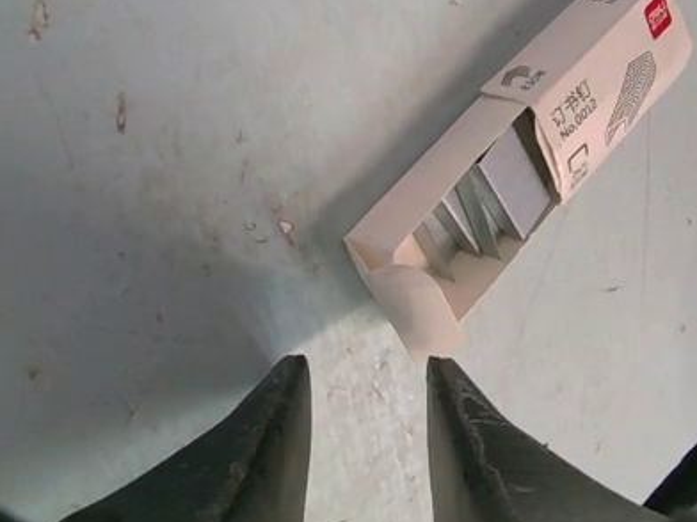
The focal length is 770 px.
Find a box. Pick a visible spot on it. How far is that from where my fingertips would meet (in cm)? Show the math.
Where the fingertips would meet: at (365, 370), depth ≈ 14.9 cm
Box: at (576, 89), depth ≈ 16.5 cm
Ahead = object depth − fingertip depth = 16.5 − 14.9 = 1.6 cm
Right of the fingertips ≈ 4.5 cm
Down from the fingertips ≈ -5.9 cm
Distance = √(ahead² + right² + down²) = √(1.6² + 4.5² + (-5.9)²) = 7.6 cm
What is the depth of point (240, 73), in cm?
12.9
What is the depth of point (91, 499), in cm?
13.2
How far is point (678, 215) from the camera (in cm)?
25.8
